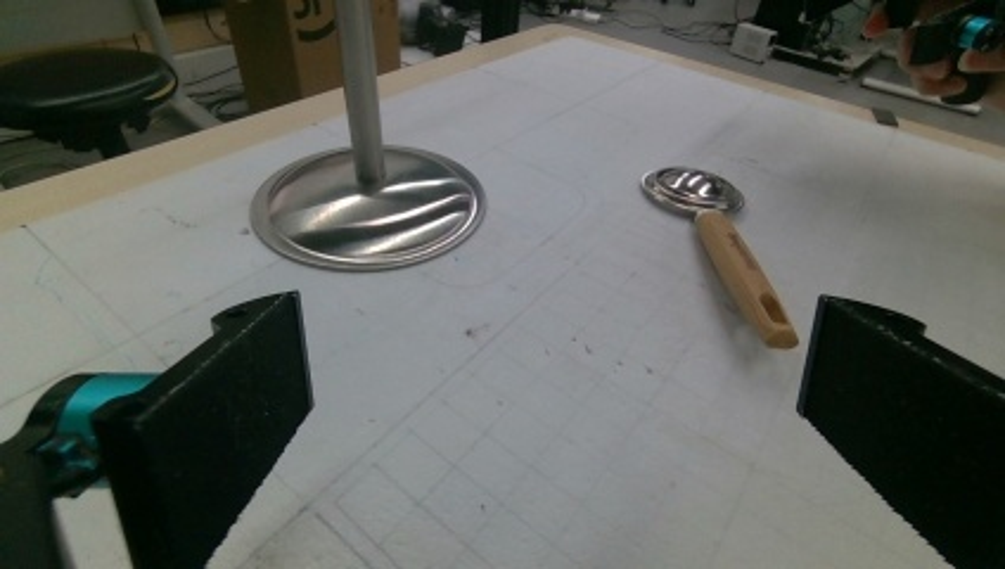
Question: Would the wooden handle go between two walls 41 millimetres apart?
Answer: Yes.

